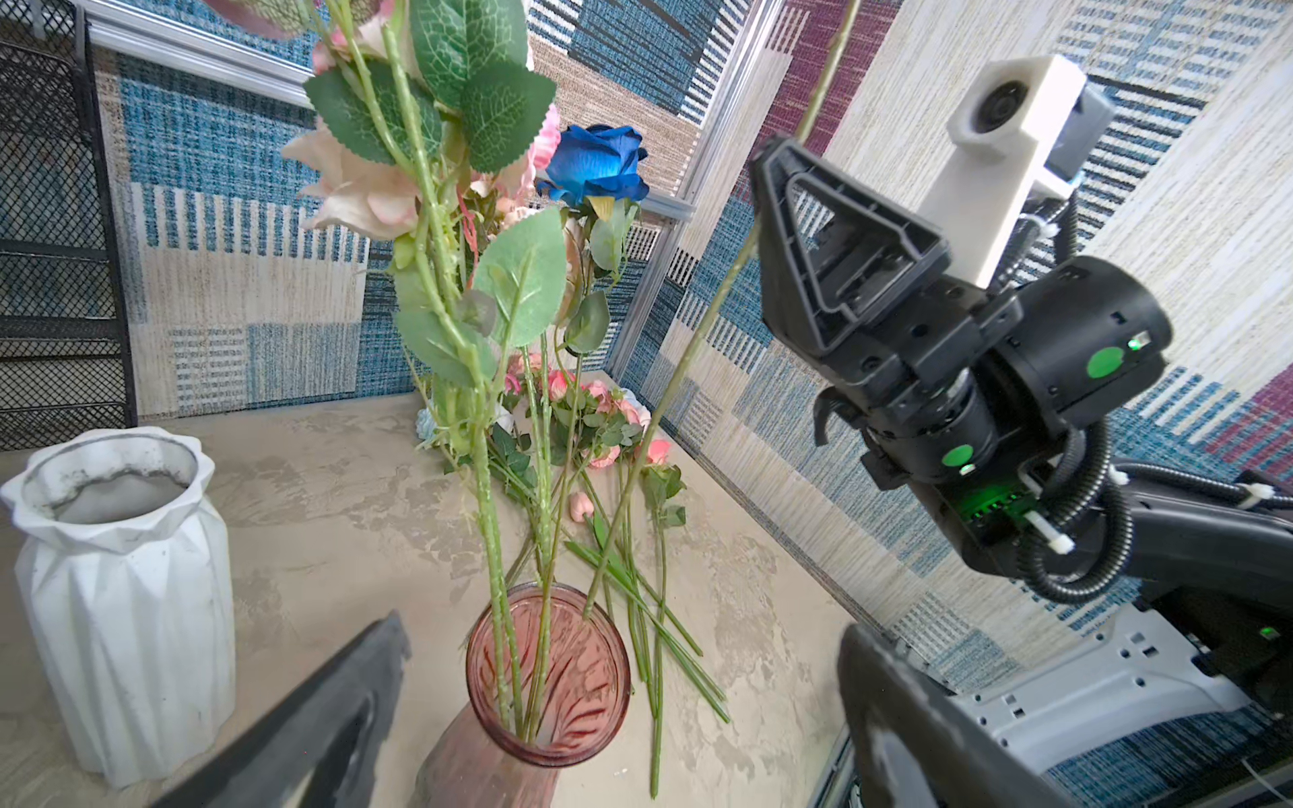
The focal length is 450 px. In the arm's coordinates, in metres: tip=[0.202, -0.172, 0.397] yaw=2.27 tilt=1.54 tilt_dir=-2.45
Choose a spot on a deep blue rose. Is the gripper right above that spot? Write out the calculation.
Deep blue rose: pixel (594, 163)
Going straight down, the gripper lands: below the picture
Error right in the picture ~ -0.037 m
Error up in the picture ~ 0.230 m
Picture right, in the arm's axes = (cos(yaw), sin(yaw)) = (cos(2.27), sin(2.27)) = (-0.644, 0.765)
Picture up, in the arm's axes = (-sin(yaw), cos(yaw)) = (-0.765, -0.644)
Move = error right * picture right + error up * picture up = -0.037 * (-0.644, 0.765) + 0.230 * (-0.765, -0.644) = (-0.152, -0.176) m
Target = tip + move = (0.202, -0.172) + (-0.152, -0.176) = (0.050, -0.348) m
Distance to move = sqrt((-0.152)**2 + (-0.176)**2) = 0.233 m
Lined up (within 0.02 m)? 0.233 >= 0.02, so no
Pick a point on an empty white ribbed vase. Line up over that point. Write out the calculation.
Empty white ribbed vase: pixel (118, 594)
Going straight down, the gripper lands: below the picture
Error right in the picture ~ -0.195 m
Error up in the picture ~ 0.097 m
Picture right, in the arm's axes = (cos(yaw), sin(yaw)) = (cos(2.27), sin(2.27)) = (-0.644, 0.765)
Picture up, in the arm's axes = (-sin(yaw), cos(yaw)) = (-0.765, -0.644)
Move = error right * picture right + error up * picture up = -0.195 * (-0.644, 0.765) + 0.097 * (-0.765, -0.644) = (0.051, -0.212) m
Target = tip + move = (0.202, -0.172) + (0.051, -0.212) = (0.253, -0.384) m
Distance to move = sqrt(0.051**2 + (-0.212)**2) = 0.218 m
Lined up already (within 0.02 m)? 0.218 >= 0.02, so no
